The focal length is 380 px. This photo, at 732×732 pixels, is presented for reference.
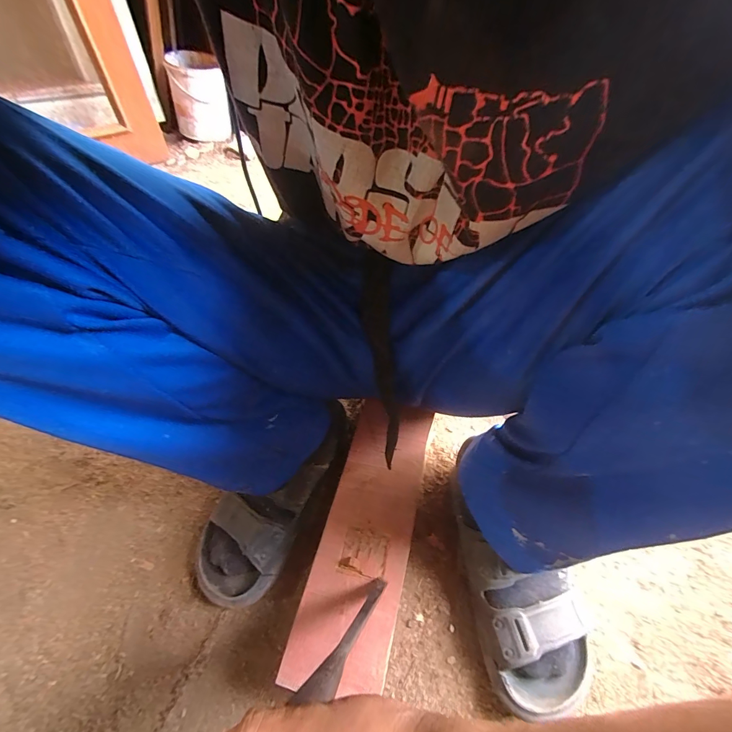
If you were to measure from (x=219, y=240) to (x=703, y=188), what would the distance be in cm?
25.9

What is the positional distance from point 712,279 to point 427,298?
0.185 meters

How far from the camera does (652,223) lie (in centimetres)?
15.1

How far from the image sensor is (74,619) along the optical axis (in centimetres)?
40.0

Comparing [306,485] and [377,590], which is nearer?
[377,590]

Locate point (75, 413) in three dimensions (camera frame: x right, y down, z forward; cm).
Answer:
(-18.2, 3.0, 23.0)

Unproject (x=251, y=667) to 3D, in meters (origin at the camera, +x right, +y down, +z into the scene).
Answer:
(-0.123, 0.322, 0.380)

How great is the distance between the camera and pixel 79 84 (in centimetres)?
129.1

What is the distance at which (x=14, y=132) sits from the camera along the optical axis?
0.173 meters

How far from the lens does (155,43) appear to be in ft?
4.092

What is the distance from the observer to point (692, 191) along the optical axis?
0.137m

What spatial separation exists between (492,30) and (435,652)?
1.676 ft

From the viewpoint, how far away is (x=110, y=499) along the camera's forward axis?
0.503 meters

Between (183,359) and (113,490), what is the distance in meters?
0.385

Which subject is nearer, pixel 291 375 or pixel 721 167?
pixel 721 167

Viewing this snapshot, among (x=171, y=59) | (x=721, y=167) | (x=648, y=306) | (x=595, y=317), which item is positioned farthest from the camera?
(x=171, y=59)

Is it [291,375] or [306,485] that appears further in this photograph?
[306,485]

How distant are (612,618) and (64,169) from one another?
23.38 inches

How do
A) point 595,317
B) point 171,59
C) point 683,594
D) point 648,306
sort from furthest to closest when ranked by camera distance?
point 171,59 → point 683,594 → point 595,317 → point 648,306

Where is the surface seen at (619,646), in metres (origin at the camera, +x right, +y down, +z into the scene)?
(0.264, 0.294, 0.380)

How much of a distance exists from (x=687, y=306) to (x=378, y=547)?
352mm

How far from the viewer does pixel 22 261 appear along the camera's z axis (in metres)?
0.171

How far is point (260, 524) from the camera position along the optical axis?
419 mm
